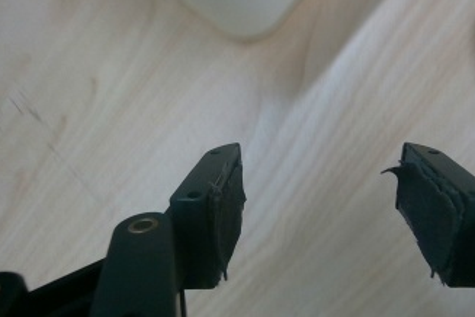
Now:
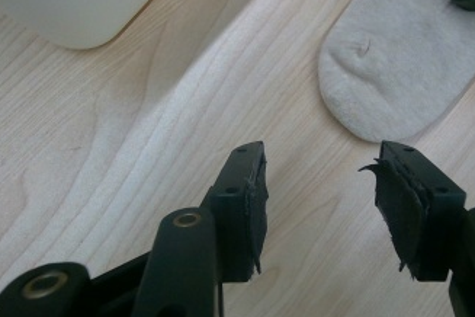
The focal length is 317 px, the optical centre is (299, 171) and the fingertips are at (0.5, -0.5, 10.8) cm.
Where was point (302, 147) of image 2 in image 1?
[465, 118]
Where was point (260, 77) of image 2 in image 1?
[418, 49]
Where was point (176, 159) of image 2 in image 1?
[333, 134]
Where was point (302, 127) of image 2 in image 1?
[464, 97]
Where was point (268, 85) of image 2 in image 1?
[425, 56]
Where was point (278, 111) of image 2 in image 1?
[438, 82]
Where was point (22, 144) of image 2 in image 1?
[203, 124]
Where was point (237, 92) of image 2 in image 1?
[394, 65]
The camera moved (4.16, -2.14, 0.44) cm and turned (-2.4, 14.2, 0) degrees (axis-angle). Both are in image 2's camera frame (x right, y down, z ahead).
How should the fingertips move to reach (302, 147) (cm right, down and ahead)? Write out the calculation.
In image 1: (465, 118)
Lens distortion: small
Corrected for the turn = (465, 118) rotated by (2.4, -14.2, 0) degrees = (376, 110)
Shift in x = 376 - 302 = 74 px
Pixels from centre = 376 - 299 = 77 px
Depth = (focal length · move right - pixels from centre · move ahead) / shift = (317 · 4.16 - 77 · 0.44) / 74 = (1318.72 - 33.88) / 74 = 1284.84 / 74 = 17.4 cm
Right of the camera = (x - centre x) · depth / focal length = (302 - 299) · 17.4 / 317 = 0.2 cm
Down from the camera = (y - centre y) · depth / focal length = (147 - 171) · 17.4 / 317 = -1.3 cm
Offset = (right, down, depth) - fingertips = (0.2, -1.3, 17.4) - (0.5, -0.5, 10.8) = (-0.3, -0.8, 6.6) cm
Would closing now pinch that exact spot? no
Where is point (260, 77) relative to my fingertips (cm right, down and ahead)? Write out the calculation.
In image 1: (418, 49)
Lens distortion: small
Corrected for the turn = (418, 49) rotated by (2.4, -14.2, 0) degrees = (336, 41)
Shift in x = 336 - 260 = 76 px
Pixels from centre = 336 - 299 = 37 px
Depth = (focal length · move right - pixels from centre · move ahead) / shift = (317 · 4.16 - 37 · 0.44) / 76 = (1318.72 - 16.28) / 76 = 1302.44 / 76 = 17.1 cm
Right of the camera = (x - centre x) · depth / focal length = (260 - 299) · 17.1 / 317 = -2.1 cm
Down from the camera = (y - centre y) · depth / focal length = (77 - 171) · 17.1 / 317 = -5.1 cm
Offset = (right, down, depth) - fingertips = (-2.1, -5.1, 17.1) - (0.5, -0.5, 10.8) = (-2.6, -4.6, 6.3) cm
Would closing now pinch that exact spot? no
